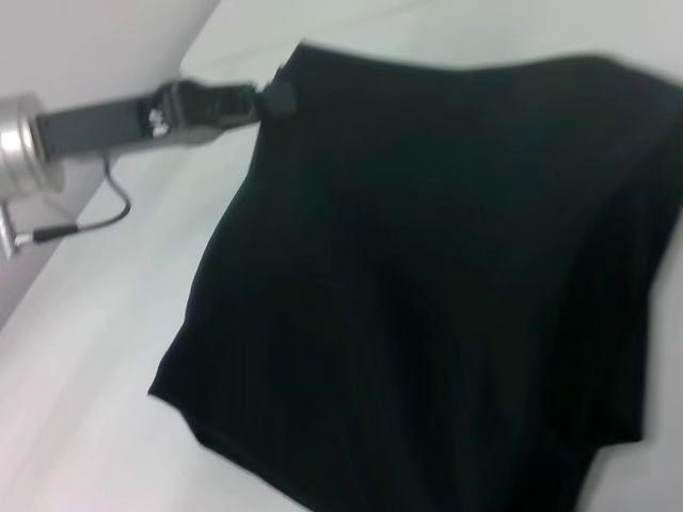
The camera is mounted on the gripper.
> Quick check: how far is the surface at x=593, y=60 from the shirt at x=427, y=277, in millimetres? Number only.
141
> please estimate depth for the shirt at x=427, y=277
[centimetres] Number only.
32.0
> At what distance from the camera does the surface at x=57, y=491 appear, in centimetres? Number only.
44.5
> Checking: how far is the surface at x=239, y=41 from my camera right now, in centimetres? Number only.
71.9
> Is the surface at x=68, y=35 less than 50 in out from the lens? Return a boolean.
True
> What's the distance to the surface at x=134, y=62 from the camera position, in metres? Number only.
0.822
